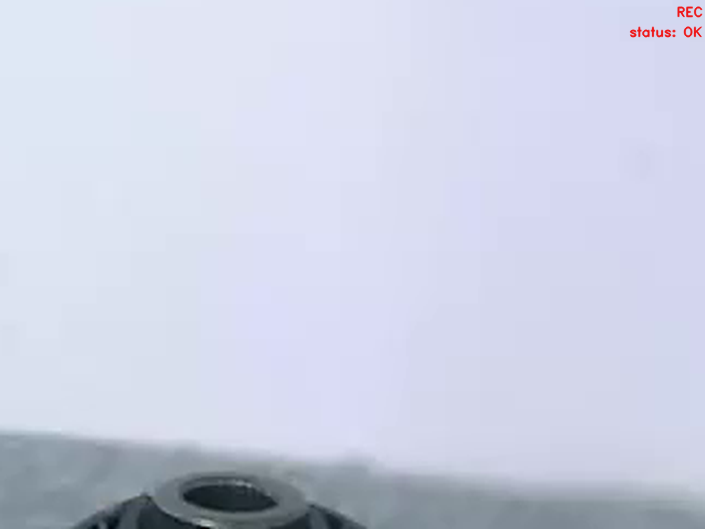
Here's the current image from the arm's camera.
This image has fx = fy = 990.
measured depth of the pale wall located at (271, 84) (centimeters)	37.6
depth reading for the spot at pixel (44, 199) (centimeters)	40.2
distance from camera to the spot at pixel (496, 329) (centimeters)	41.1
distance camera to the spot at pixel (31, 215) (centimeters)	40.6
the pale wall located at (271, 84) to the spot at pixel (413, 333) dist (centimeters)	11.8
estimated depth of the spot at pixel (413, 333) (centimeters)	41.3
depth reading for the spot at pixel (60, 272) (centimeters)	41.4
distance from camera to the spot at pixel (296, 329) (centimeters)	41.5
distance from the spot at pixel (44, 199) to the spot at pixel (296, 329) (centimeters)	11.8
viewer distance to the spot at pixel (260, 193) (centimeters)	39.4
